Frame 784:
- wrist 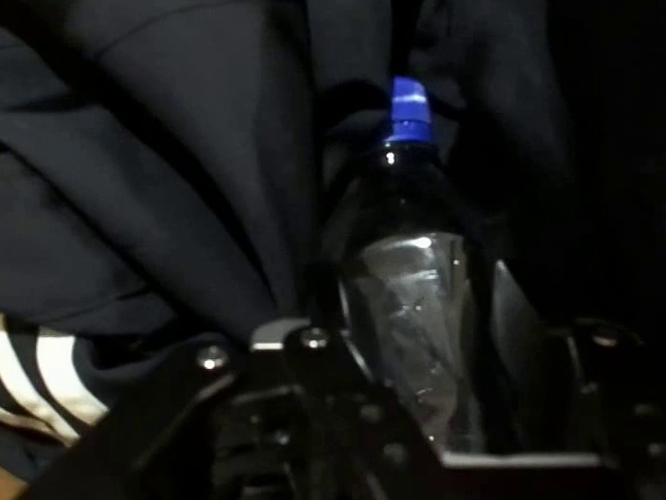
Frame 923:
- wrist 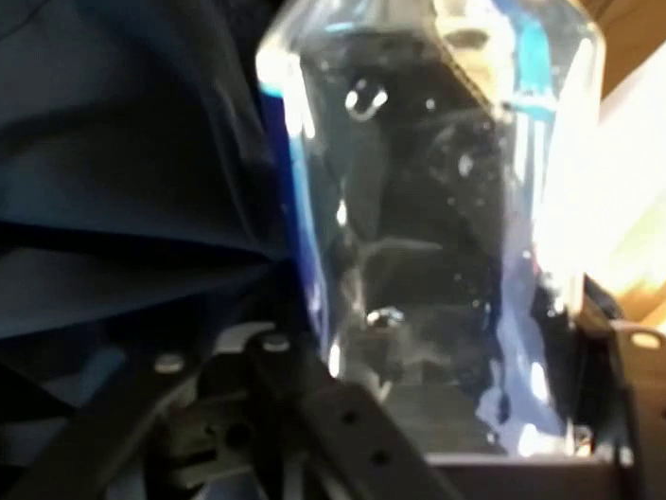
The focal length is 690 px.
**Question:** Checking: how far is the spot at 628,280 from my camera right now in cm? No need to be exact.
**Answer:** 46 cm

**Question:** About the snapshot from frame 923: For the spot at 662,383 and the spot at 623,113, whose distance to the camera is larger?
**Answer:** the spot at 623,113

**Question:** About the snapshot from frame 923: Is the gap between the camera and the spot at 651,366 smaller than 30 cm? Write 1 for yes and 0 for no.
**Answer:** 1

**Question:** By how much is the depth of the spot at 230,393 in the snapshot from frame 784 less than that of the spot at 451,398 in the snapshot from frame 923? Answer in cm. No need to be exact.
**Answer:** 4 cm

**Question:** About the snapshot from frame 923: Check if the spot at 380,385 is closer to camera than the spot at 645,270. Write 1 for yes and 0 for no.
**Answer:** 1

